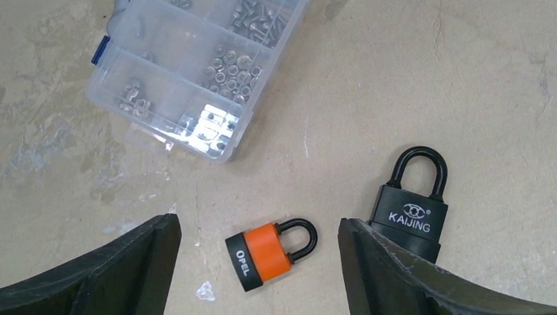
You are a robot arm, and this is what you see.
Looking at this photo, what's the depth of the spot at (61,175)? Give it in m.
about 0.338 metres
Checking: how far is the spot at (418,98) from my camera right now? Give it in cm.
about 31.0 centimetres
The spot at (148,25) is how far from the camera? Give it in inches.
about 11.9 inches
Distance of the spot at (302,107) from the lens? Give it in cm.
about 32.0 centimetres
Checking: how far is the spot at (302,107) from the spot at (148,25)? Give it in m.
about 0.146 metres
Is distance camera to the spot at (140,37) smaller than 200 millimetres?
no
